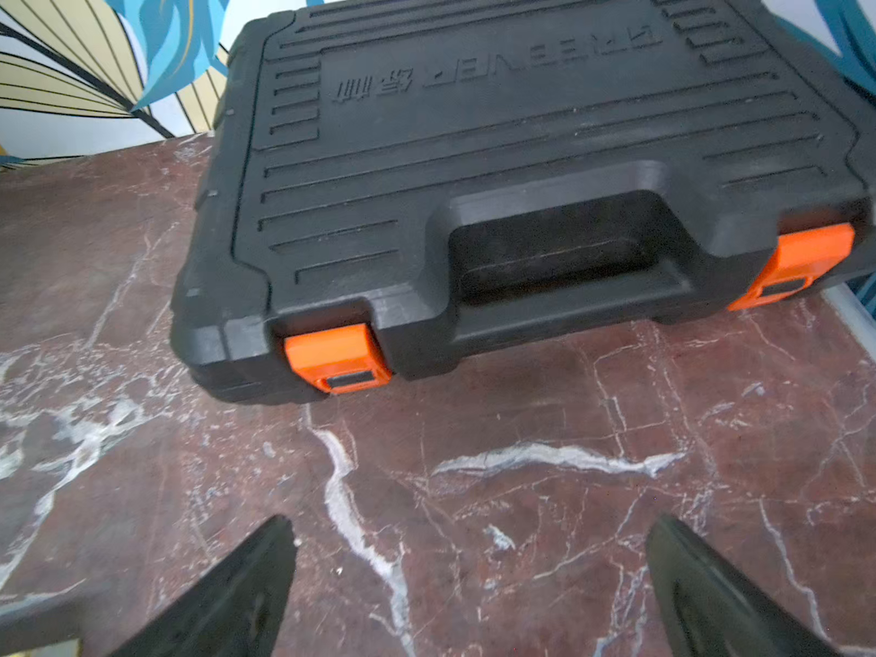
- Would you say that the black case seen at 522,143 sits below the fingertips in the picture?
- No.
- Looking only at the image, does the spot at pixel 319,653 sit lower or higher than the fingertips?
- Lower.
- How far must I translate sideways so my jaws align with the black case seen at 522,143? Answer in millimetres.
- 26 mm to the right.
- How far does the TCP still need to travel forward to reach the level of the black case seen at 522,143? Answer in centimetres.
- 15.1 cm.
